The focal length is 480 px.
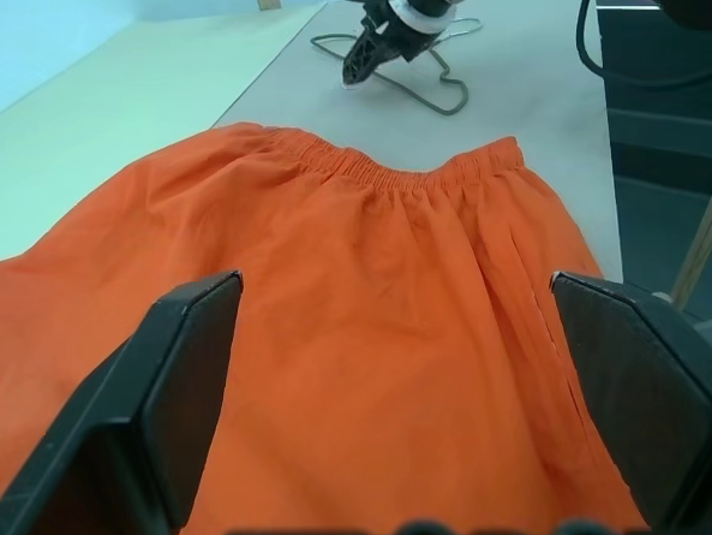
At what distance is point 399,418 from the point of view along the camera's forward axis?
0.23 metres

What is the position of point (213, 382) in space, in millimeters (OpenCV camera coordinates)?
(-26, 21, 85)

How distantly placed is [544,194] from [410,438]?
175 mm

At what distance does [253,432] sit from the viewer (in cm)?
22.9

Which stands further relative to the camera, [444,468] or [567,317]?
[444,468]

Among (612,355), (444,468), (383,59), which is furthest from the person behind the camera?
(383,59)

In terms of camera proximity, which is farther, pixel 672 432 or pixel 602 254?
pixel 602 254

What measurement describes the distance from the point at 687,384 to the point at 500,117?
38.6cm

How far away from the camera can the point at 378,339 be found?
258 mm

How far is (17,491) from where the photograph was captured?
5.4 centimetres

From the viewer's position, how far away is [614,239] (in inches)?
11.62

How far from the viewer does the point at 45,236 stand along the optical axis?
348 mm

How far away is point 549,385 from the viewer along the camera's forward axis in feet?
0.70

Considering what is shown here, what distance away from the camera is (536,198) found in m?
0.29

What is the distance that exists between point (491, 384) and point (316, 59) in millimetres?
490

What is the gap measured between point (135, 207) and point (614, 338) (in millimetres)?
341

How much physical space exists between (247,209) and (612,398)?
29.0 cm

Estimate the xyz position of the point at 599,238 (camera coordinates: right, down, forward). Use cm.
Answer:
(15.3, -1.8, 29.7)

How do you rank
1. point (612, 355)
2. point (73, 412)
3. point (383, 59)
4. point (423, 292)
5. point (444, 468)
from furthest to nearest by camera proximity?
point (383, 59) → point (423, 292) → point (444, 468) → point (612, 355) → point (73, 412)

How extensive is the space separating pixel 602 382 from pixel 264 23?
0.75m

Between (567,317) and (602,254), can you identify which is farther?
(602,254)

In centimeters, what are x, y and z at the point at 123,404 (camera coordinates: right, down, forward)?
(-3.0, 1.8, 6.0)

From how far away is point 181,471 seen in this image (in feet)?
0.23
